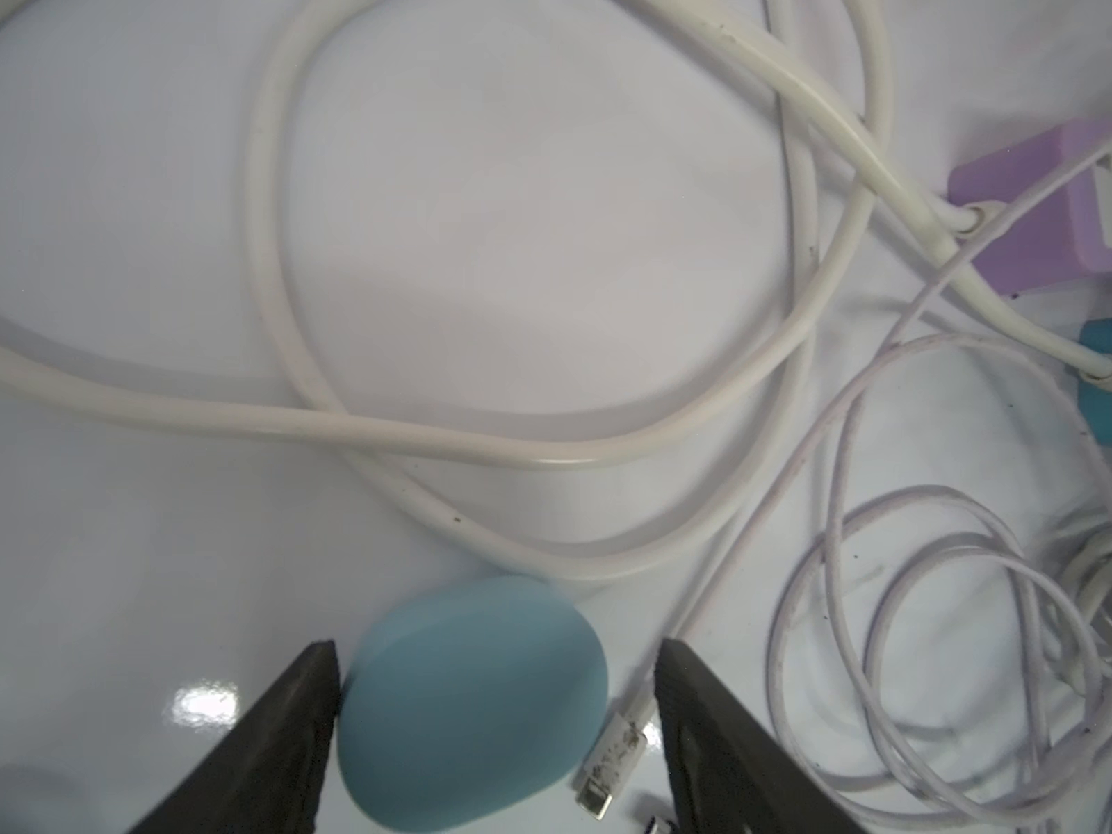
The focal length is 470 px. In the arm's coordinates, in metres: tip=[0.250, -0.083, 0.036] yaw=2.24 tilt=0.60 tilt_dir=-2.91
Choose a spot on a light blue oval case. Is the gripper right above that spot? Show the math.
Light blue oval case: at (475, 690)
Spot straight below the gripper: (500, 671)
Offset right in the picture ≈ -0.006 m
Offset up in the picture ≈ 0.000 m
Picture right, in the arm's axes = (cos(yaw), sin(yaw)) = (cos(2.24), sin(2.24)) = (-0.620, 0.784)
Picture up, in the arm's axes = (-sin(yaw), cos(yaw)) = (-0.784, -0.620)
Move = offset right × picture right + offset up × picture up = -0.006 × (-0.620, 0.784) + 0.000 × (-0.784, -0.620) = (0.004, -0.005) m
New position = tip + move = (0.250, -0.083) + (0.004, -0.005) = (0.254, -0.088) m
Length of the move = √(0.004² + (-0.005)²) = 0.006 m
Lined up (within 0.02 m)? 0.006 < 0.02, so yes
